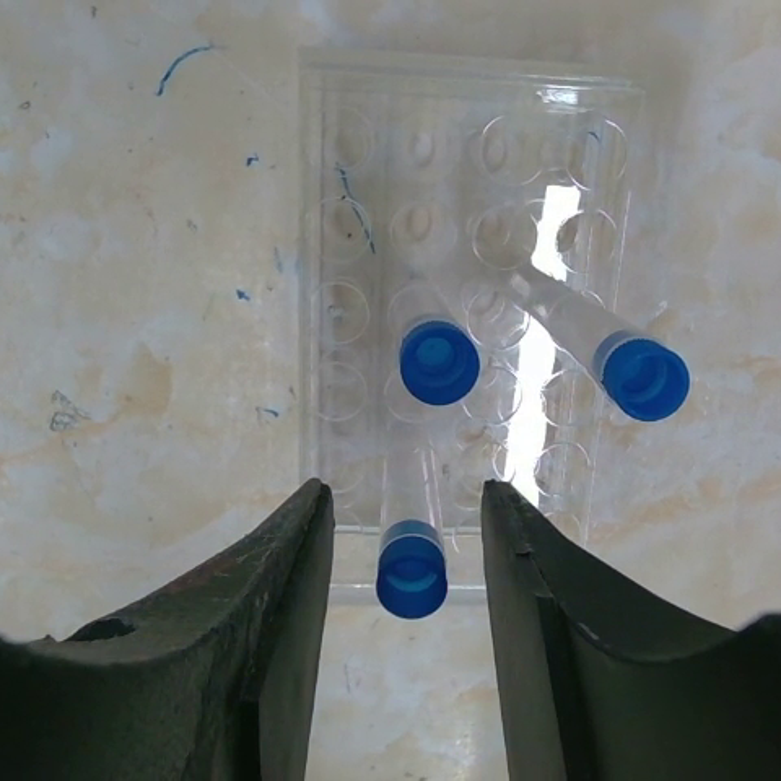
Q1. The gripper needs to line up with the blue lid at [643, 370]; what side-to-side move does that take? Roughly is fine.
A1. Right by 4 centimeters.

Q2. What is the distance that the fingertips are from the blue cap at [412, 576]? Roughly is fine.
A2. 3 centimeters.

